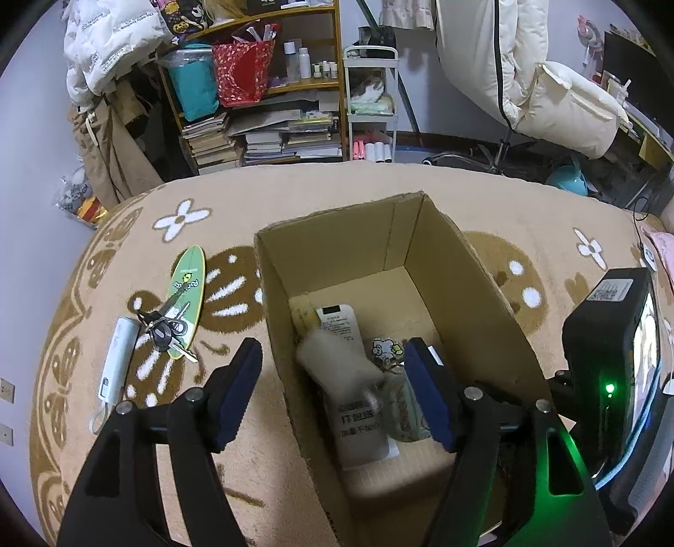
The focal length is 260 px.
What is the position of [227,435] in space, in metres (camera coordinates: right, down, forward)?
(-0.034, 0.051, 0.066)

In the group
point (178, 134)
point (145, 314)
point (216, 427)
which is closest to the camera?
point (216, 427)

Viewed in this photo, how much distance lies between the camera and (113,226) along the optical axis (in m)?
0.403

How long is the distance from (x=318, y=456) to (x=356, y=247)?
0.577 feet

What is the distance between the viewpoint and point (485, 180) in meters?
0.400

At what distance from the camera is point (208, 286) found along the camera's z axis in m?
0.287

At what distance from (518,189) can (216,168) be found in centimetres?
111.6

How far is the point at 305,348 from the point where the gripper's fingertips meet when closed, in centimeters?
7.4

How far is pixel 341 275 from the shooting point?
10.55 inches

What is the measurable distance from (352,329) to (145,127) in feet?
4.081

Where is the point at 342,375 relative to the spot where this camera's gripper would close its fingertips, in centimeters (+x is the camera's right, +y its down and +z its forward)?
(0.7, 4.1, 5.4)

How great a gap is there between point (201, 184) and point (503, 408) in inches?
20.26

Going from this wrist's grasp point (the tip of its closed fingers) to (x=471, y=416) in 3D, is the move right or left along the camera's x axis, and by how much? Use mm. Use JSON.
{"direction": "right", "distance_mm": 43}

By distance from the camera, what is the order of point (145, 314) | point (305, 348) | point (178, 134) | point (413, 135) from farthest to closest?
point (413, 135), point (178, 134), point (145, 314), point (305, 348)

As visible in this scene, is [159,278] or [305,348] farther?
[159,278]

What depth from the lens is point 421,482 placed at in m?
0.164

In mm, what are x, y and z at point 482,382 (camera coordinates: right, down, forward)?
(126, 90, 179)

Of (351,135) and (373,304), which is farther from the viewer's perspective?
(351,135)

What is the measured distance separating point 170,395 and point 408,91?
1403mm

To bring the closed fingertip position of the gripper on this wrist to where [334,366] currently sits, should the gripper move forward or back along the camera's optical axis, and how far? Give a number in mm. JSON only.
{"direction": "forward", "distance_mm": 57}

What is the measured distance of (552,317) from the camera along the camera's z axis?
236 mm

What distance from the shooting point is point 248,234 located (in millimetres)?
330

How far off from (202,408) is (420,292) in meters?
0.240

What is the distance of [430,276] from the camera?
23.6cm

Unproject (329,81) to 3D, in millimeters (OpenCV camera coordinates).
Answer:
(-16, -733, 784)

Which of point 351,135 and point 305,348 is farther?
point 351,135

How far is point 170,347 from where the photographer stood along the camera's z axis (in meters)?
0.245
